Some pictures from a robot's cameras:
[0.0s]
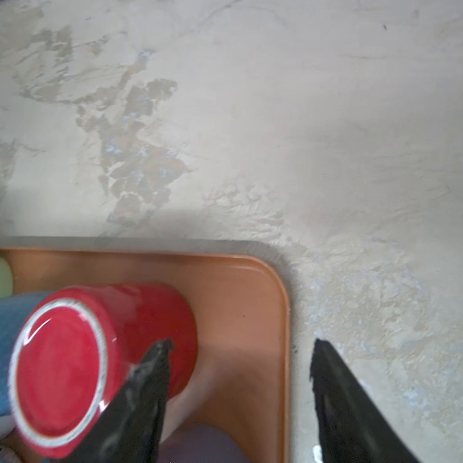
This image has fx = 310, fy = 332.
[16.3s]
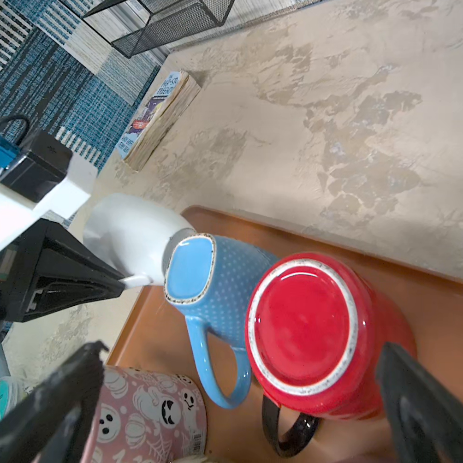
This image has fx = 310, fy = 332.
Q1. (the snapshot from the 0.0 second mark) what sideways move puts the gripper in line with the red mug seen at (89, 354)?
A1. Left 80 millimeters.

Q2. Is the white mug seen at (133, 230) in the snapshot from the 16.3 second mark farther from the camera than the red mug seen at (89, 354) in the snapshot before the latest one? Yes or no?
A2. Yes.

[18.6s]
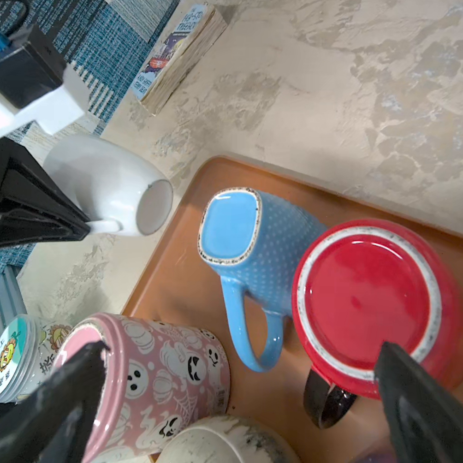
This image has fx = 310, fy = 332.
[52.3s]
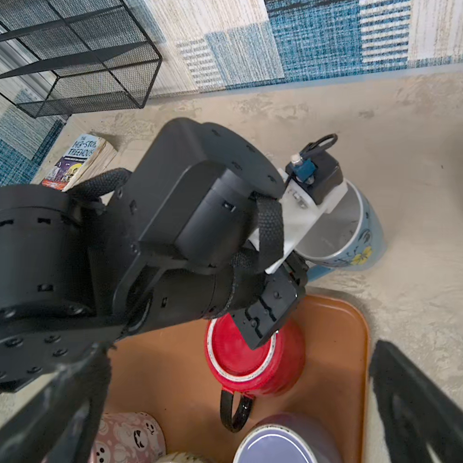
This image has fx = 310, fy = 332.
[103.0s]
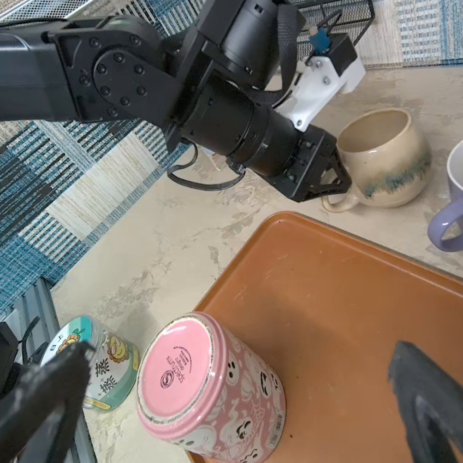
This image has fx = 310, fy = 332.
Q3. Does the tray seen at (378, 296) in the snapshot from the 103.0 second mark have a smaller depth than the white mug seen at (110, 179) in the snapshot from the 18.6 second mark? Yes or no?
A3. No.

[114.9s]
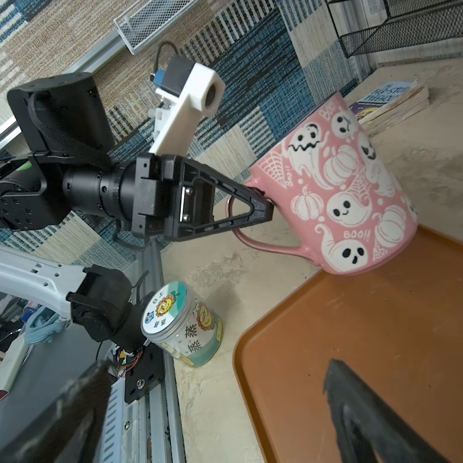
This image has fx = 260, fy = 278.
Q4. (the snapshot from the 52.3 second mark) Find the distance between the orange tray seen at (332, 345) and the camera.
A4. Approximately 340 millimeters.

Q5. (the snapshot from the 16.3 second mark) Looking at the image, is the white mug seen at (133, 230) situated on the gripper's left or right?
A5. Left.

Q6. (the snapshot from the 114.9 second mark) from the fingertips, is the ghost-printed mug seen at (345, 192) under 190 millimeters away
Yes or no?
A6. Yes.

